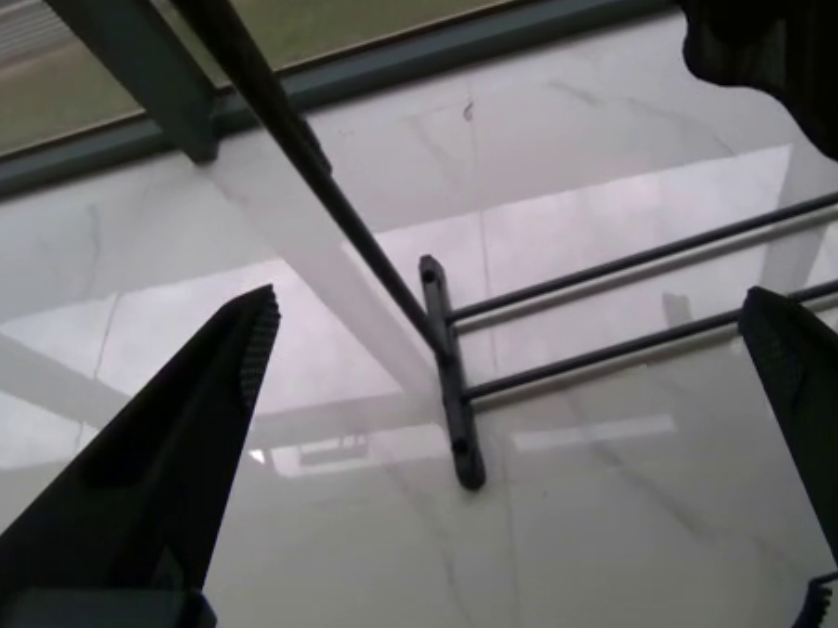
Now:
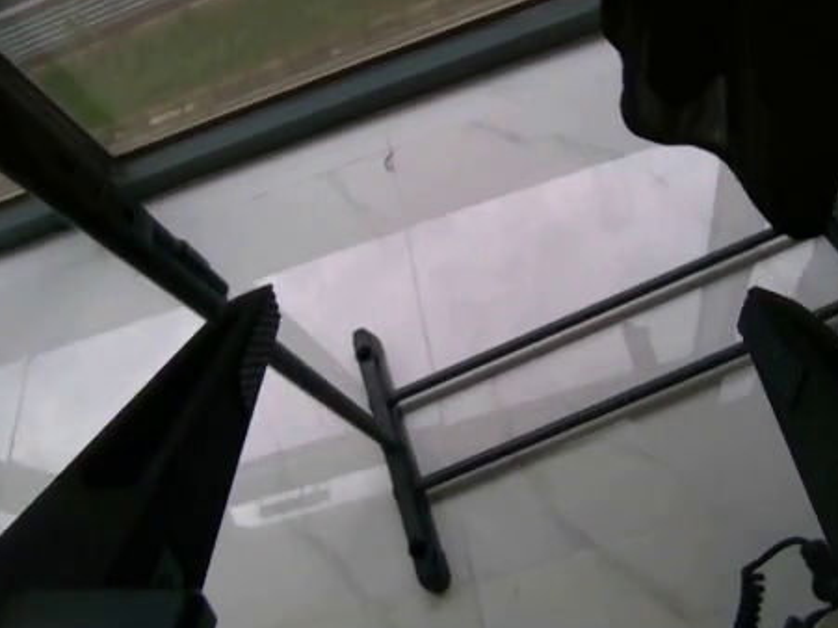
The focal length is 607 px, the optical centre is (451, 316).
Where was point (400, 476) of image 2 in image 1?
[450, 386]
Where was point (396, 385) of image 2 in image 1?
[454, 306]
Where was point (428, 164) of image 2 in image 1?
[504, 116]
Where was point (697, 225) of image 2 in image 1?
[755, 190]
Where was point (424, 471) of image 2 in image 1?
[472, 382]
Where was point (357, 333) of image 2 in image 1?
[423, 258]
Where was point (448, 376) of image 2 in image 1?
[503, 303]
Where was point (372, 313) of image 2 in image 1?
[439, 242]
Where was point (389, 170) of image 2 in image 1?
[467, 119]
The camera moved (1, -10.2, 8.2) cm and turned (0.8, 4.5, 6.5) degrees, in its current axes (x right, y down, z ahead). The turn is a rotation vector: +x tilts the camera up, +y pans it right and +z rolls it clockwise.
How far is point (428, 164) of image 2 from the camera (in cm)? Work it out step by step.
Same point in image 1: (504, 116)
Lens distortion: small
With the camera's turn undone = (504, 116) rotated by (-0.8, -4.5, -6.5) degrees = (434, 124)
Disparity in y = 124 − 164 = -40 px
Pixels from centre = 124 − 316 = -192 px
Depth = (focal length × move down − pixels from centre × move ahead) ÷ disparity = (607 × (-10.2) − (-192) × 8.2) ÷ (-40) = (-6191.4 − (-1574.4)) ÷ (-40) = -4617 ÷ (-40) = 115.4 cm
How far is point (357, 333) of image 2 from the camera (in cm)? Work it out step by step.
Same point in image 1: (423, 258)
Lens distortion: small
With the camera's turn undone = (423, 258) rotated by (-0.8, -4.5, -6.5) degrees = (369, 272)
Disparity in y = 272 − 333 = -61 px
Pixels from centre = 272 − 316 = -44 px
Depth = (focal length × move down − pixels from centre × move ahead) ÷ disparity = (607 × (-10.2) − (-44) × 8.2) ÷ (-61) = (-6191.4 − (-360.8)) ÷ (-61) = -5830.6 ÷ (-61) = 95.6 cm
